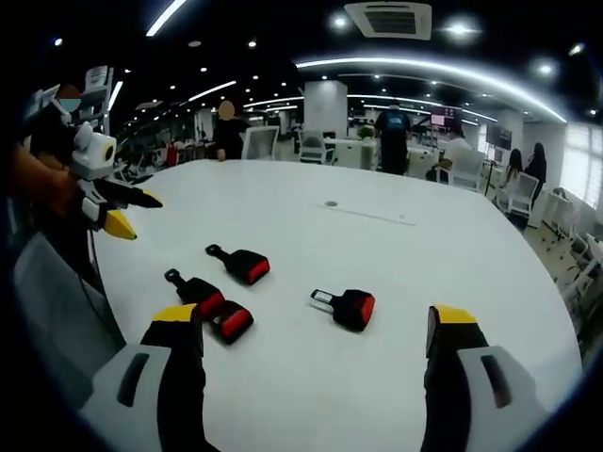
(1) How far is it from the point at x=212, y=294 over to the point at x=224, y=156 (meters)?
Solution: About 1.555 m, straight-line.
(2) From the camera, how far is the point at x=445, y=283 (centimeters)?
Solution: I'd say 31.2 cm.
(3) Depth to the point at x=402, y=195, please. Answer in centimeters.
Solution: About 80.5 cm.
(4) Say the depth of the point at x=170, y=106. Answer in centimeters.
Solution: Roughly 430.9 cm from the viewpoint.
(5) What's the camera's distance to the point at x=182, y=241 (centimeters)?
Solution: Estimated at 43.0 cm.
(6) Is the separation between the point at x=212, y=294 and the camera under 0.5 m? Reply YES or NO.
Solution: YES
